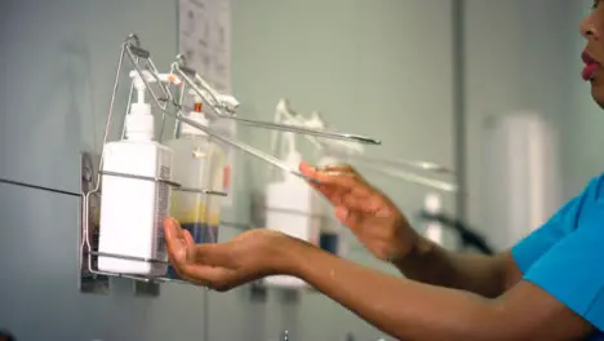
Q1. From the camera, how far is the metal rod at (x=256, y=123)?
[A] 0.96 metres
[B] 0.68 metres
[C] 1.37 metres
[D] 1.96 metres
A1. [C]

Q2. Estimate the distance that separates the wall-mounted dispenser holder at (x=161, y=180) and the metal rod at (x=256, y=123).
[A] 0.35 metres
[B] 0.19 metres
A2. [B]

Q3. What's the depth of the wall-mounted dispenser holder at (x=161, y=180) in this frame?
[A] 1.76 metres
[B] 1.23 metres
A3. [B]

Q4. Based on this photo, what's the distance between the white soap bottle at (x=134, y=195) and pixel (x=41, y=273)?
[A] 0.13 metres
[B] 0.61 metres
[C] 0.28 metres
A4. [A]

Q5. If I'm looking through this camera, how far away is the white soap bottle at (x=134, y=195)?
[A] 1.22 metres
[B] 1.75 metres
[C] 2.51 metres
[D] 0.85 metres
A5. [A]

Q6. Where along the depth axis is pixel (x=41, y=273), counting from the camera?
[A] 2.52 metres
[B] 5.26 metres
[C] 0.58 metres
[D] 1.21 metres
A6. [D]

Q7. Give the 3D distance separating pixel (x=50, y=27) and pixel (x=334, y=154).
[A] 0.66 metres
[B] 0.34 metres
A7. [A]

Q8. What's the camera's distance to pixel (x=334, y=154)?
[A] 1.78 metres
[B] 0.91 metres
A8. [A]

